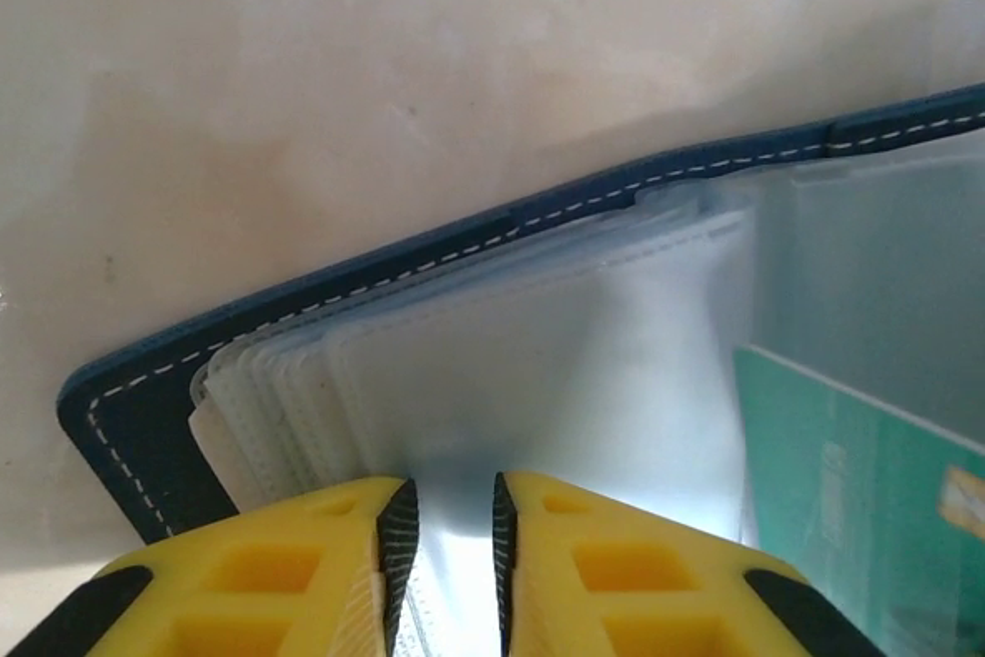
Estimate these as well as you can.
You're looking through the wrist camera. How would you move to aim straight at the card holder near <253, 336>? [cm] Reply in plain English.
Needs 2.4cm left and 2.9cm up to point at the card holder near <253, 336>.

